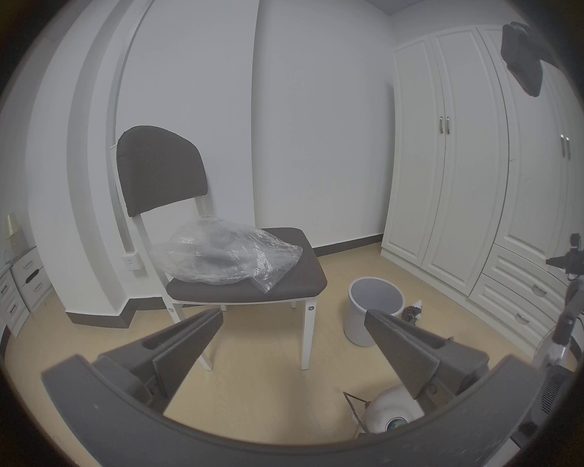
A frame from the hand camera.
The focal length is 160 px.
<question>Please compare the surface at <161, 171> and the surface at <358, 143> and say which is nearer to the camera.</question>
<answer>the surface at <161, 171></answer>
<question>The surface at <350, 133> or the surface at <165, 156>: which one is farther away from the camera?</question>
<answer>the surface at <350, 133></answer>
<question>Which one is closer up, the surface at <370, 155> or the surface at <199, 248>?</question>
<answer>the surface at <199, 248></answer>
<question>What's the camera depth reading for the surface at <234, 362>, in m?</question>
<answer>approx. 0.499 metres</answer>
